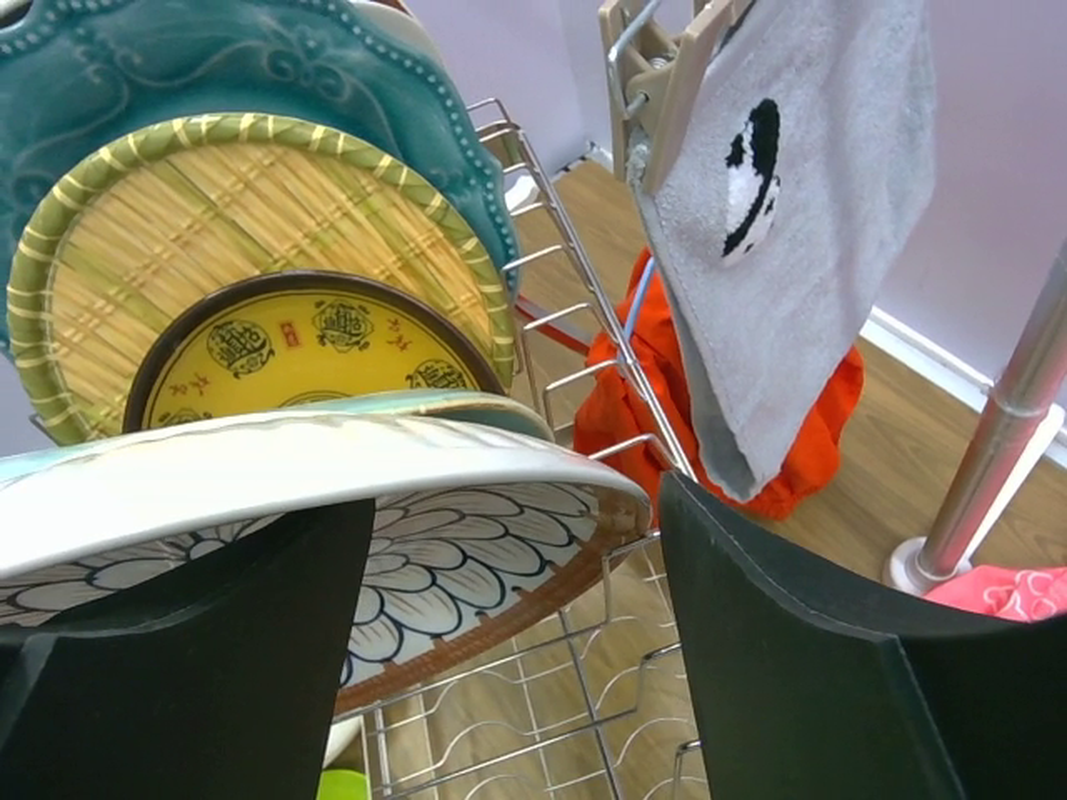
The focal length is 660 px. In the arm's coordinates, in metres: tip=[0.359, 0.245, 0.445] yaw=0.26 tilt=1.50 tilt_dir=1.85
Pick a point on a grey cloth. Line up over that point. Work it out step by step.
Grey cloth: pixel (791, 200)
Spot straight below the gripper: (659, 753)
Offset right in the image: about 0.105 m
Offset up in the image: about 0.171 m
Image right, in the arm's axes = (cos(yaw), sin(yaw)) = (cos(0.26), sin(0.26)) = (0.966, 0.257)
Image up, in the arm's axes = (-sin(yaw), cos(yaw)) = (-0.257, 0.966)
Move = offset right * image right + offset up * image up = 0.105 * (0.966, 0.257) + 0.171 * (-0.257, 0.966) = (0.057, 0.192) m
Goal = tip + move = (0.359, 0.245) + (0.057, 0.192) = (0.416, 0.437) m
Length of the move = sqrt(0.057^2 + 0.192^2) = 0.200 m
Lined up before the move (within 0.02 m)? 0.200 >= 0.02, so no
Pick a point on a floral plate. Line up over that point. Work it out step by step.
Floral plate: pixel (497, 524)
Spot straight below the gripper: (659, 753)
Offset right in the image: about -0.017 m
Offset up in the image: about 0.016 m
Image right, in the arm's axes = (cos(yaw), sin(yaw)) = (cos(0.26), sin(0.26)) = (0.966, 0.257)
Image up, in the arm's axes = (-sin(yaw), cos(yaw)) = (-0.257, 0.966)
Move = offset right * image right + offset up * image up = -0.017 * (0.966, 0.257) + 0.016 * (-0.257, 0.966) = (-0.021, 0.011) m
Goal = tip + move = (0.359, 0.245) + (-0.021, 0.011) = (0.338, 0.256) m
Length of the move = sqrt((-0.021)^2 + 0.011^2) = 0.024 m
Lined up before the move (within 0.02 m)? 0.024 >= 0.02, so no
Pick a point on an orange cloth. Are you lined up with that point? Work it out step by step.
Orange cloth: pixel (594, 424)
Spot straight below the gripper: (659, 753)
Offset right in the image: about -0.007 m
Offset up in the image: about 0.162 m
Image right, in the arm's axes = (cos(yaw), sin(yaw)) = (cos(0.26), sin(0.26)) = (0.966, 0.257)
Image up, in the arm's axes = (-sin(yaw), cos(yaw)) = (-0.257, 0.966)
Move = offset right * image right + offset up * image up = -0.007 * (0.966, 0.257) + 0.162 * (-0.257, 0.966) = (-0.048, 0.155) m
Goal = tip + move = (0.359, 0.245) + (-0.048, 0.155) = (0.311, 0.400) m
Length of the move = sqrt((-0.048)^2 + 0.155^2) = 0.162 m
Lined up (within 0.02 m)? 0.162 >= 0.02, so no
